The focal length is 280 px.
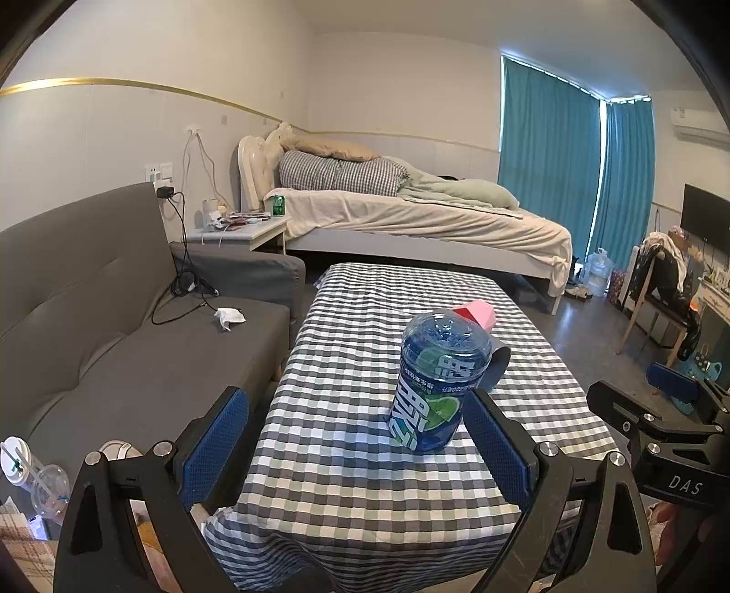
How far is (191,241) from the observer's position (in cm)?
109.7

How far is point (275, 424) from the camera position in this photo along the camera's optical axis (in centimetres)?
24.1

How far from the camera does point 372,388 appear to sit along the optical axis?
296 millimetres

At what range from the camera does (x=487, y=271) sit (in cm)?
192.8

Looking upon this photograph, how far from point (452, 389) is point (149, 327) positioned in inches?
34.58

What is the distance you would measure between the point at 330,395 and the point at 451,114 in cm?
319.8

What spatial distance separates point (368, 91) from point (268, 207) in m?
2.01

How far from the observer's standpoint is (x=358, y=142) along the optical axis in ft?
8.47

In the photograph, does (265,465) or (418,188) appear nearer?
(265,465)

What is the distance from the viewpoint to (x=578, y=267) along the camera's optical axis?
8.646ft

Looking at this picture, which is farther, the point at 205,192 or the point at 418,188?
the point at 418,188

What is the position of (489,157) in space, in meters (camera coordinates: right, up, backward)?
(1.483, 1.696, -2.492)

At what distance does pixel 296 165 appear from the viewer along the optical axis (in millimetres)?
1621

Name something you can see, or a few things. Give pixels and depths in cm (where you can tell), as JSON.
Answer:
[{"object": "grey cup", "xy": [499, 365], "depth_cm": 28.9}, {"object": "grey sofa", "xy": [114, 329], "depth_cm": 60.6}, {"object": "pink faceted cup", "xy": [477, 314]}, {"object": "clear blue plastic cup", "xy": [437, 378]}]

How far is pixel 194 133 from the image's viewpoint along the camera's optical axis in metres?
0.99

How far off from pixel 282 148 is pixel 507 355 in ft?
6.85

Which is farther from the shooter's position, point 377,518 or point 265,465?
point 265,465

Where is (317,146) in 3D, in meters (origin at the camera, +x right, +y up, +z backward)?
(-0.261, 1.160, -1.719)
